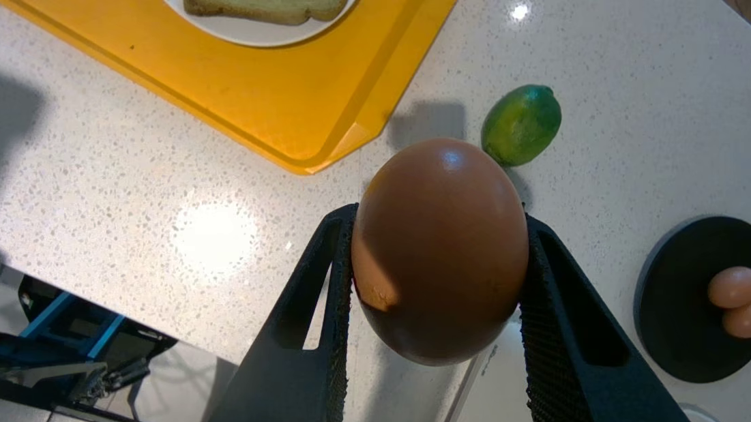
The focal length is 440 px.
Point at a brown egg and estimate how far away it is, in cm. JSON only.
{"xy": [735, 285], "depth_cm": 49.3}
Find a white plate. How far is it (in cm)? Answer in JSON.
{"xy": [250, 33], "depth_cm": 39.0}
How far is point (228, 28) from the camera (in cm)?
38.3
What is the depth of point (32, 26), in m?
0.362
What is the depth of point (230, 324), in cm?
42.5
